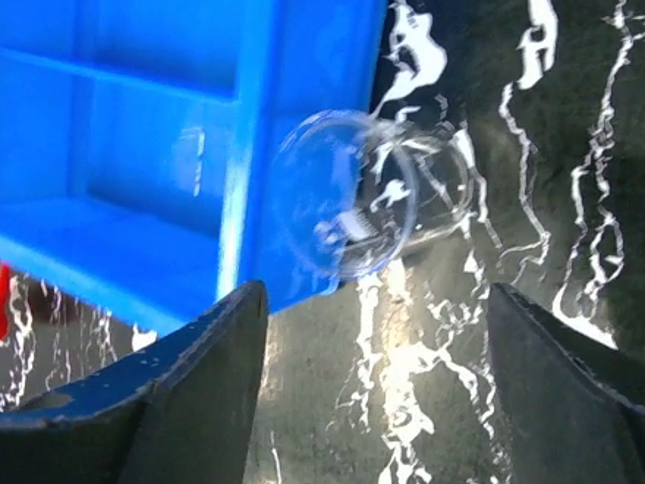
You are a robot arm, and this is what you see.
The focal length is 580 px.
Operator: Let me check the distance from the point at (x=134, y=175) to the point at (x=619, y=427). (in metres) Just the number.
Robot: 0.320
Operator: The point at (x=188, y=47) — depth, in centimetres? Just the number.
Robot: 30.8
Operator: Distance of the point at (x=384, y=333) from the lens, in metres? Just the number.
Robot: 0.274
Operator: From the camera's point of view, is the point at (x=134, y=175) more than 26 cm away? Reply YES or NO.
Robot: YES
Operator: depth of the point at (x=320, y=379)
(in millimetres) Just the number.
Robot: 300
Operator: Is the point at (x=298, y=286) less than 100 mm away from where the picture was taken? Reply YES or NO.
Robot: NO
